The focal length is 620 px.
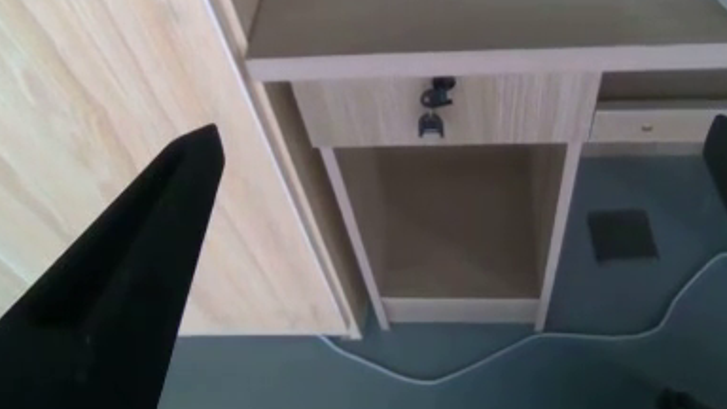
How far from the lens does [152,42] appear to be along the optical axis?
0.53 metres

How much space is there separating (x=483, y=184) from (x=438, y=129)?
1.826 ft

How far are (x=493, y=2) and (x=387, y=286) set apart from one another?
0.58m

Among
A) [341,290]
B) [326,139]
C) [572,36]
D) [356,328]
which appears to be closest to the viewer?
[572,36]

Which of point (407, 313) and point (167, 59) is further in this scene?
point (407, 313)

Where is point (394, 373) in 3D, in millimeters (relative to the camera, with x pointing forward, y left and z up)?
(1085, -58, -291)

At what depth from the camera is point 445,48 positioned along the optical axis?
1.684ft

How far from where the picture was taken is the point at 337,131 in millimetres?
621

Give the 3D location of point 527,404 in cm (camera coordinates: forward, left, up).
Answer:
(102.1, -27.2, -32.7)

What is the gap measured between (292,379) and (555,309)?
18.91 inches

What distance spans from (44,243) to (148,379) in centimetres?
84.2

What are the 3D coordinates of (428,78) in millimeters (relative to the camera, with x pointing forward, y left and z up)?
(542, -59, 112)

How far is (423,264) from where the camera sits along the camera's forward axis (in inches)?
40.90

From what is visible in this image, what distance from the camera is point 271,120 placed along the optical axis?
0.61 meters

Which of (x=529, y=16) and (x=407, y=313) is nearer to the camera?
(x=529, y=16)

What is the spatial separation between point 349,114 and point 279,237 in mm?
243

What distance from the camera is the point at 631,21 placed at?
503 mm

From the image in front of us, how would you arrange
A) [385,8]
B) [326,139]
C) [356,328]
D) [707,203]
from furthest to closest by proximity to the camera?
1. [707,203]
2. [356,328]
3. [326,139]
4. [385,8]

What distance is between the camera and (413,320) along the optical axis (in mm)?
1098

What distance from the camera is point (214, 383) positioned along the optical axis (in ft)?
3.71

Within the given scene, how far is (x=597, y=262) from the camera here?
113.5 centimetres

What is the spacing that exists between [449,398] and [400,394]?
0.272ft

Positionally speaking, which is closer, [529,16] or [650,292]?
[529,16]
